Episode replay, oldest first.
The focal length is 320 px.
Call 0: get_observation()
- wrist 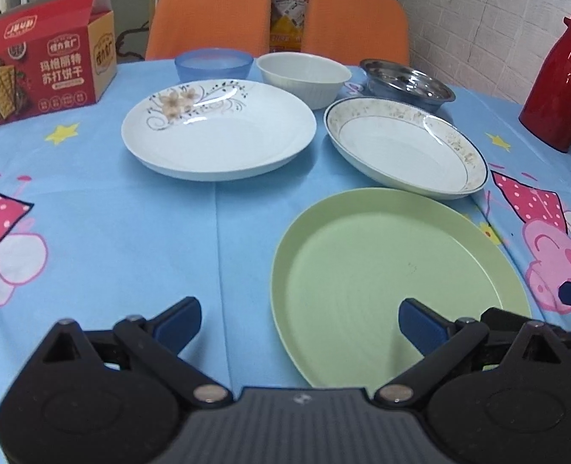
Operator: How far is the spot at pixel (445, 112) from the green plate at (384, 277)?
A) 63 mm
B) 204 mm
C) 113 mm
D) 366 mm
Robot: D)
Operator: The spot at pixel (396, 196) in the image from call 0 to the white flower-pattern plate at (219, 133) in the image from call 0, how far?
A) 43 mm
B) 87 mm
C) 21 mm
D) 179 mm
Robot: D)
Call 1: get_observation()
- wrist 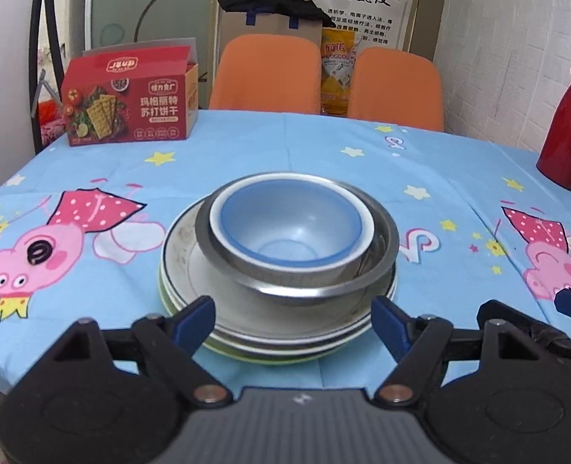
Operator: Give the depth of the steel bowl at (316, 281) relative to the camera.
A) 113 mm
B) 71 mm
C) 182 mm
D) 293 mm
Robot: C)
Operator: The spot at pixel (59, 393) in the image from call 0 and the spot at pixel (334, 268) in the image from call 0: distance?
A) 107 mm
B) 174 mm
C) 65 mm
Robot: B)
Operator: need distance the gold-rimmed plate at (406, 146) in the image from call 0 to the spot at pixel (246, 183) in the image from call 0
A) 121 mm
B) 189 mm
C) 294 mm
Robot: B)
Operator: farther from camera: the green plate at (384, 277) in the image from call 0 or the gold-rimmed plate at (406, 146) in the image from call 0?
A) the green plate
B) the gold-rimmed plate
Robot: B)
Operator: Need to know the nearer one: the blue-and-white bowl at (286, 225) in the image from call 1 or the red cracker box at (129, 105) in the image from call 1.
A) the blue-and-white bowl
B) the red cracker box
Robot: A)
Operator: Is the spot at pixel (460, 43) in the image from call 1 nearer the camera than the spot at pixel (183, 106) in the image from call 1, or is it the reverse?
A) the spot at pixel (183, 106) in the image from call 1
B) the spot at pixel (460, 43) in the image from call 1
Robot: A)
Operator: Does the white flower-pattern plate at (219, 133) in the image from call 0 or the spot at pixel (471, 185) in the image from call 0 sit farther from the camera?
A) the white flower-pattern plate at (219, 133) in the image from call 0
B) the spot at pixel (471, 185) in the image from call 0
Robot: A)
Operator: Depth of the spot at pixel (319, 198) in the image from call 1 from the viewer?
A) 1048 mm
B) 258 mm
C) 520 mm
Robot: B)
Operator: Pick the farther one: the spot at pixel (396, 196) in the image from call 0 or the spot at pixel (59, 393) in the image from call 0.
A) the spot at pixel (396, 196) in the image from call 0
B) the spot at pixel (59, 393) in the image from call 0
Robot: A)
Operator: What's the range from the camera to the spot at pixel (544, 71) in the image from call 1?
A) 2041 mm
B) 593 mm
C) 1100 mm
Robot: B)
